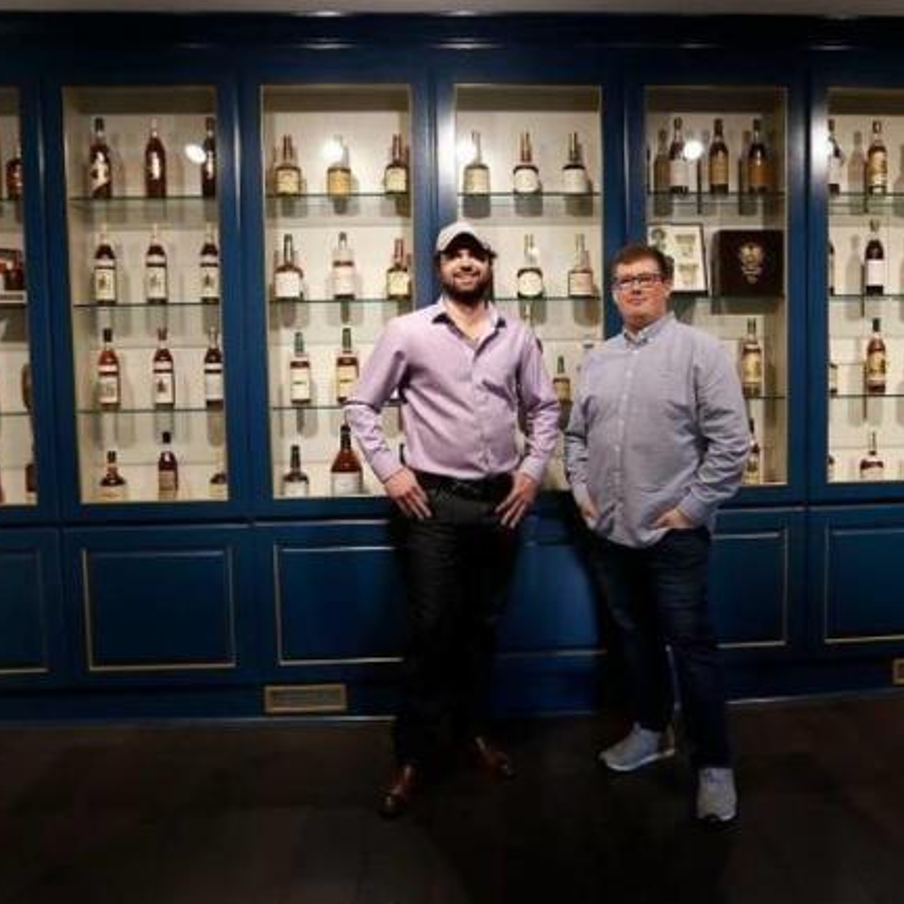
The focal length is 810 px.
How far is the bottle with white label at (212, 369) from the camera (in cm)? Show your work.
Opposite edges: (214, 330), (216, 407)
Real size ≈ 28.9 cm
Apparent size = sqrt((216 - 214)^2 + (407 - 330)^2) = 77 px
Distance = focal length * real size / apparent size = 810 * 28.9 / 77 = 304.0 cm
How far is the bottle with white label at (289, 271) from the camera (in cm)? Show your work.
Opposite edges: (288, 233), (287, 301)
Real size ≈ 24.6 cm
Apparent size = sqrt((288 - 287)^2 + (301 - 233)^2) = 68 px
Distance = focal length * real size / apparent size = 810 * 24.6 / 68 = 293.0 cm
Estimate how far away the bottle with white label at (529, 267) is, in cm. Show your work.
Opposite edges: (530, 234), (529, 300)
Real size ≈ 24.6 cm
Apparent size = sqrt((530 - 529)^2 + (300 - 234)^2) = 66 px
Distance = focal length * real size / apparent size = 810 * 24.6 / 66 = 301.9 cm
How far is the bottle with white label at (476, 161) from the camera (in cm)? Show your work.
Opposite edges: (476, 132), (476, 197)
Real size ≈ 23.9 cm
Apparent size = 197 - 132 = 65 px
Distance = focal length * real size / apparent size = 810 * 23.9 / 65 = 297.8 cm
